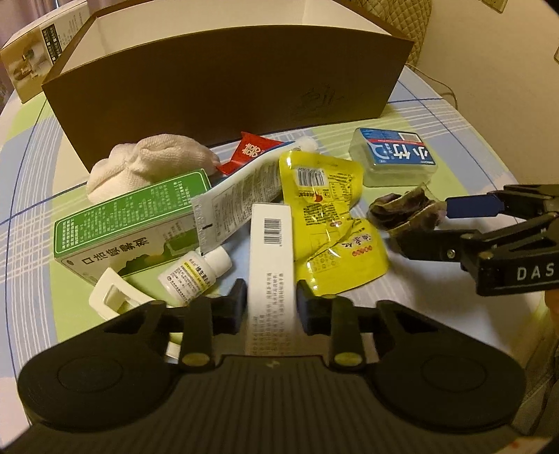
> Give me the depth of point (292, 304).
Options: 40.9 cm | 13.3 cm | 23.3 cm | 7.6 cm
13.3 cm
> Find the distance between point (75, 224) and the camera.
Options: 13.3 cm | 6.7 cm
13.3 cm
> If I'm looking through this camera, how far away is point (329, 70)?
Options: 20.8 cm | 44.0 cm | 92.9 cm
20.8 cm
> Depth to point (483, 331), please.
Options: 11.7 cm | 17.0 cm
17.0 cm
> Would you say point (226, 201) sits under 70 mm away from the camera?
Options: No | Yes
No
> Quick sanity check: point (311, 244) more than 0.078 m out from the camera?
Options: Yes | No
Yes
